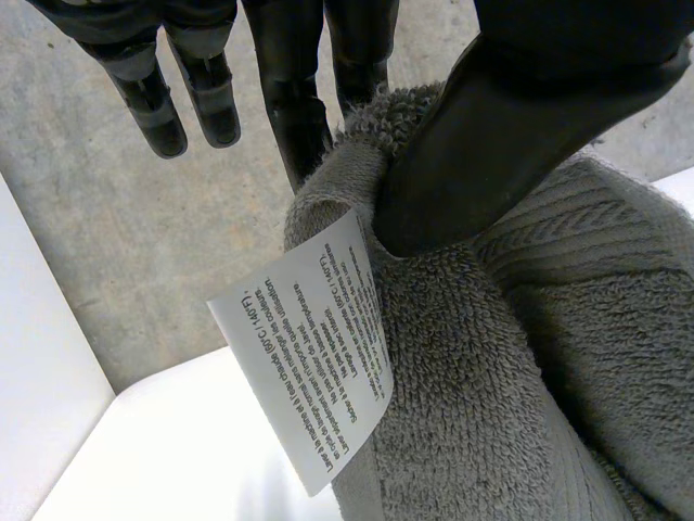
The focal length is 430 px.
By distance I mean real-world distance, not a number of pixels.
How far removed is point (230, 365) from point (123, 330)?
0.184 meters

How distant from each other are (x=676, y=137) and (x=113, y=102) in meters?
0.929

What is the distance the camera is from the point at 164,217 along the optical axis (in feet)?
2.020

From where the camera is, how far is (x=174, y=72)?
582mm

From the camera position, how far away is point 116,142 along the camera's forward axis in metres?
0.586

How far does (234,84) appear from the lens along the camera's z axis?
603 millimetres

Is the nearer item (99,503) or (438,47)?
(99,503)

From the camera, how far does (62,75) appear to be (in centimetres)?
55.8

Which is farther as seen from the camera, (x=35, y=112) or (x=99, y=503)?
(x=35, y=112)

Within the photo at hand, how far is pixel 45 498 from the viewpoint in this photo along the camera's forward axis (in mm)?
421

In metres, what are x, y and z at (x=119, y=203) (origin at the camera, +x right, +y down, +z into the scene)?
(-0.324, -0.086, 0.601)

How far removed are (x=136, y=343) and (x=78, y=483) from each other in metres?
0.241

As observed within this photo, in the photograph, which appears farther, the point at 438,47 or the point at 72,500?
the point at 438,47

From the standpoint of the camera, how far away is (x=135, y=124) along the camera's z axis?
0.586 metres

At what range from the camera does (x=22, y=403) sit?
1.449ft

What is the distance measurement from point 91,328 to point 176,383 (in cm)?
16.0

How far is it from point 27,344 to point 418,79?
62.9 centimetres

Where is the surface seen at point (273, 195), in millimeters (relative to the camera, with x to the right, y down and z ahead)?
(-112, -103, 641)

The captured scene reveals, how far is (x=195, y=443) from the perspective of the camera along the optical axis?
423 millimetres

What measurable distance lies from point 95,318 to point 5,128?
279 millimetres

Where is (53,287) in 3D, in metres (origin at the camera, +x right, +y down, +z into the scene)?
(-0.402, 0.031, 0.577)
